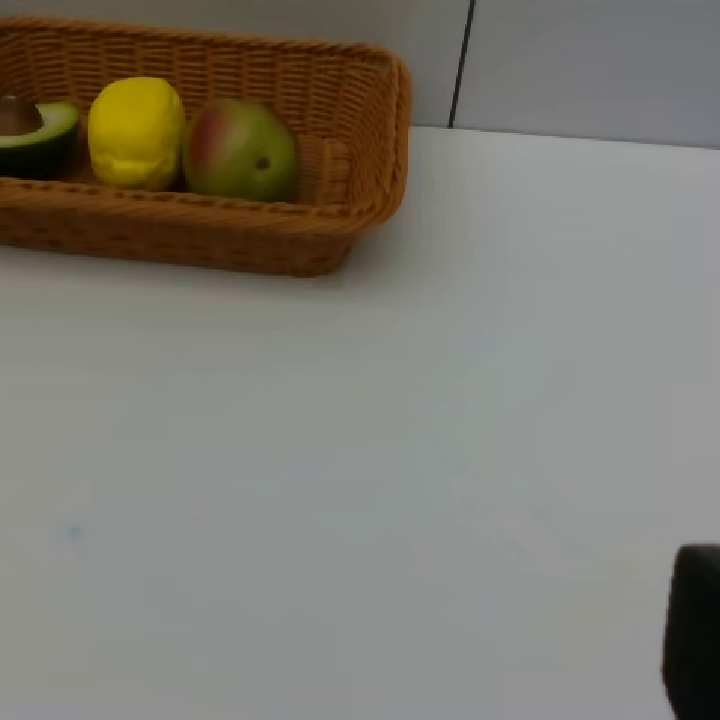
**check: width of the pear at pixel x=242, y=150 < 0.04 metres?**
no

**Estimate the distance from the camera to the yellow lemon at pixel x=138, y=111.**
approximately 0.518 metres

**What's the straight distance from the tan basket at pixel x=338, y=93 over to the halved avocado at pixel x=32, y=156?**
approximately 0.204 metres

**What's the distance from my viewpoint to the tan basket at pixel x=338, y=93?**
approximately 0.604 metres

